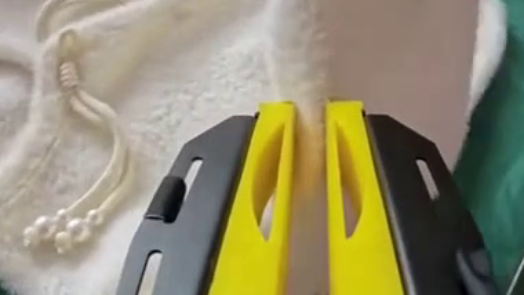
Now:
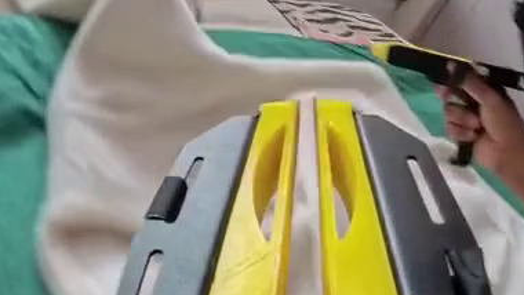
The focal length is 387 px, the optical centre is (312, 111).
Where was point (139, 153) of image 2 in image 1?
out of view
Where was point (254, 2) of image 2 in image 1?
out of view
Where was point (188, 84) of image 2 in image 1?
out of view
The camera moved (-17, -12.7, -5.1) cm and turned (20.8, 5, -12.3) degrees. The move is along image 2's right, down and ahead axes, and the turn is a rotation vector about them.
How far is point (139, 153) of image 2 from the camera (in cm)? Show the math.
Same point in image 1: out of view, so can't triangulate
Depth ≈ 38.9 cm
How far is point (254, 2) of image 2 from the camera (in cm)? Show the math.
Same point in image 1: out of view, so can't triangulate
Depth ≈ 94.3 cm
